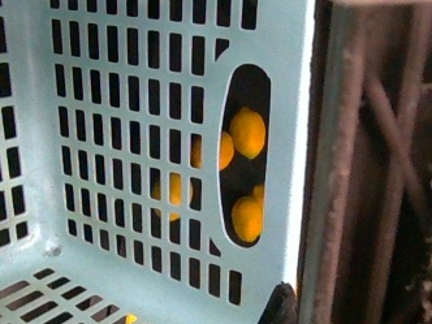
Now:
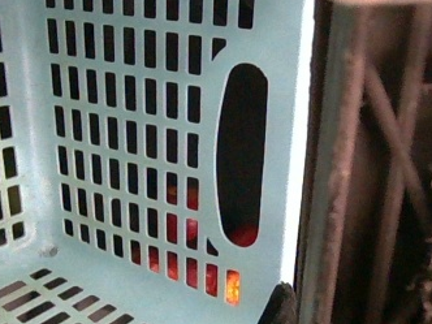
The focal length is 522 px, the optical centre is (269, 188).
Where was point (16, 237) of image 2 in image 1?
[20, 237]
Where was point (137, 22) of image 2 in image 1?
[141, 23]
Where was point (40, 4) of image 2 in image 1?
[45, 5]
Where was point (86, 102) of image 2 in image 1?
[90, 102]
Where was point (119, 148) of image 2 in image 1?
[122, 149]
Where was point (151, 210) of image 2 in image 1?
[154, 210]
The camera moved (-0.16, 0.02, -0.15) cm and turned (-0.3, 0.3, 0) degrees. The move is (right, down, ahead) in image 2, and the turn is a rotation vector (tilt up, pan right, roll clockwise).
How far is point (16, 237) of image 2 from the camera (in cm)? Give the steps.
In image 1: (20, 237)
Lens distortion: small
With the camera's turn undone = (20, 237) rotated by (0.3, -0.3, 0) degrees = (17, 234)
Disparity in y = 234 - 237 = -3 px, too small to triangulate
Estimated depth ≈ 35.4 cm
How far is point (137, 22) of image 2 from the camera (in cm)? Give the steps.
In image 1: (141, 23)
Lens distortion: small
With the camera's turn undone = (141, 23) rotated by (0.3, -0.3, 0) degrees = (138, 20)
Disparity in y = 20 - 22 = -2 px, too small to triangulate
Estimated depth ≈ 27.2 cm
